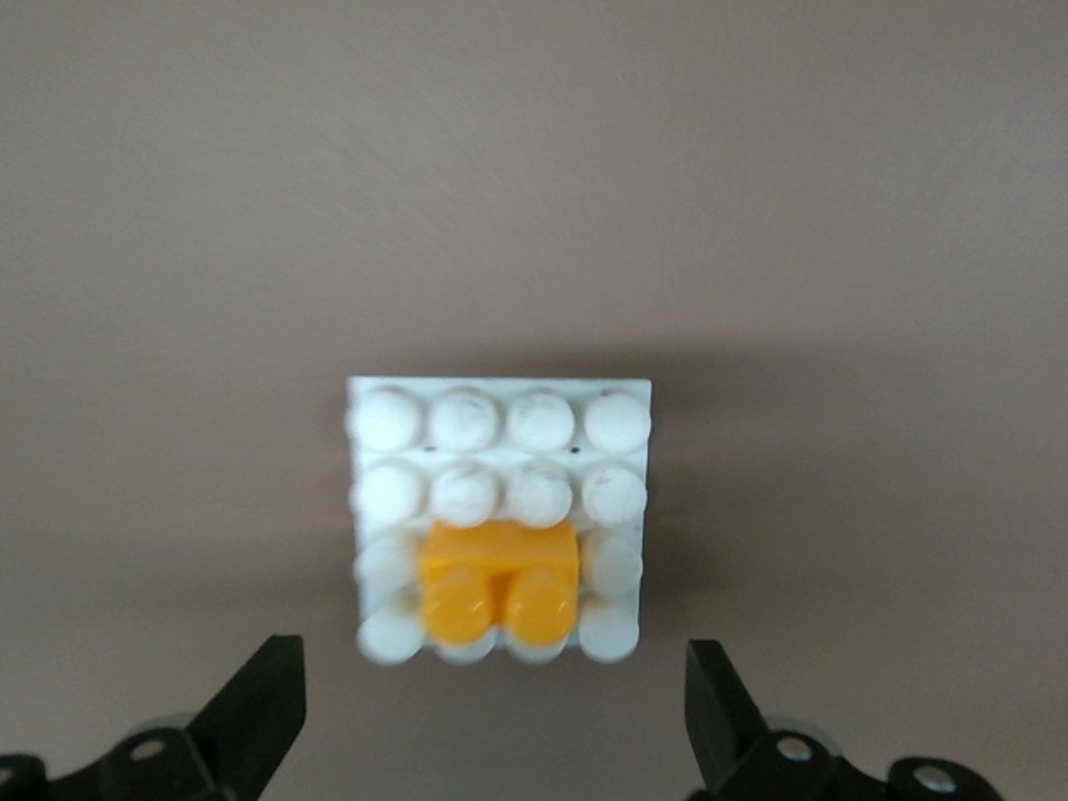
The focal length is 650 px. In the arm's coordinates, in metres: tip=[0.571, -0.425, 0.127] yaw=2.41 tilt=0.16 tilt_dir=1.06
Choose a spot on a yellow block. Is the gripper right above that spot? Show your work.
Yellow block: pixel (506, 574)
Where the gripper would land: (505, 483)
Error right in the image: about -0.001 m
Error up in the image: about -0.025 m
Image right, in the arm's axes = (cos(yaw), sin(yaw)) = (cos(2.41), sin(2.41)) = (-0.744, 0.668)
Image up, in the arm's axes = (-sin(yaw), cos(yaw)) = (-0.668, -0.744)
Move = error right * image right + error up * image up = -0.001 * (-0.744, 0.668) + (-0.025) * (-0.668, -0.744) = (0.017, 0.018) m
Target = tip + move = (0.571, -0.425) + (0.017, 0.018) = (0.588, -0.407) m
Distance to move = sqrt(0.017^2 + 0.018^2) = 0.025 m
Lined up (within 0.02 m)? 0.025 >= 0.02, so no
